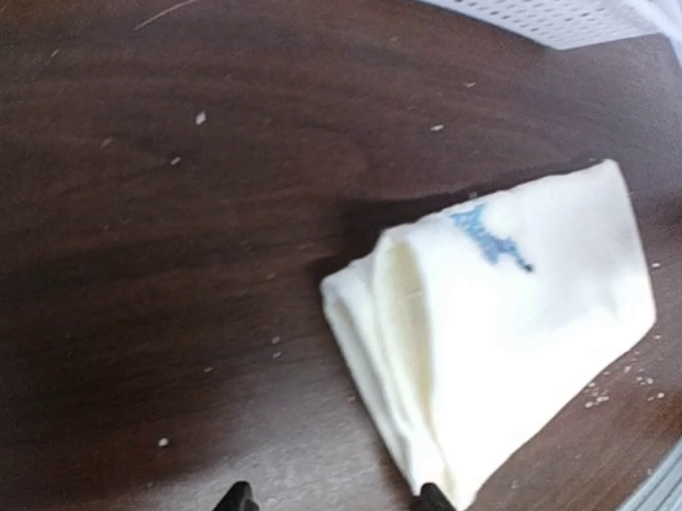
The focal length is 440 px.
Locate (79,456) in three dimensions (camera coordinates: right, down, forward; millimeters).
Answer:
(-93, 70, 124)

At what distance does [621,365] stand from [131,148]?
13.38 inches

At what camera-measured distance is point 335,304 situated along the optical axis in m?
0.171

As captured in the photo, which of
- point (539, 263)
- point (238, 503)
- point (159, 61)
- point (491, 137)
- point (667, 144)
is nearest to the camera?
point (238, 503)

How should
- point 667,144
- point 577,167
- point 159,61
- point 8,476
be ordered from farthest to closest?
point 667,144 > point 577,167 > point 159,61 > point 8,476

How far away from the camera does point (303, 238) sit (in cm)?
17.7

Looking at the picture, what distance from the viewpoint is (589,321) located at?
0.746 ft

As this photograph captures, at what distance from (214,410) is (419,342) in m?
0.083

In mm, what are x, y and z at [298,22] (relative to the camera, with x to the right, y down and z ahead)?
(-21, -116, 196)

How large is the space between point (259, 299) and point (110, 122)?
92 millimetres

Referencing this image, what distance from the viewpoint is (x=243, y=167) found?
17.1 cm

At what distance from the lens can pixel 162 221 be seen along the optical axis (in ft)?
0.503

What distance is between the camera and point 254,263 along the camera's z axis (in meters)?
0.167

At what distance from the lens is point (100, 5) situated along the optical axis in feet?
0.499

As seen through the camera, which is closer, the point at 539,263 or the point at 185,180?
the point at 185,180

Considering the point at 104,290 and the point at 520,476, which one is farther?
the point at 520,476

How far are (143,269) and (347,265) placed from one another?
0.273ft

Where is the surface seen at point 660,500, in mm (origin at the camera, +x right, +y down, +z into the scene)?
(309, 228, 293)

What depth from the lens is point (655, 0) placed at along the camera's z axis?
0.232m

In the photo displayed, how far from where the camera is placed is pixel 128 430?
0.441ft

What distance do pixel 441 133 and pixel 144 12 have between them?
0.160 meters

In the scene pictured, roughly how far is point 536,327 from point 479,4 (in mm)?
189

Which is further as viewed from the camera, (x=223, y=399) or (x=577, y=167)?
(x=577, y=167)
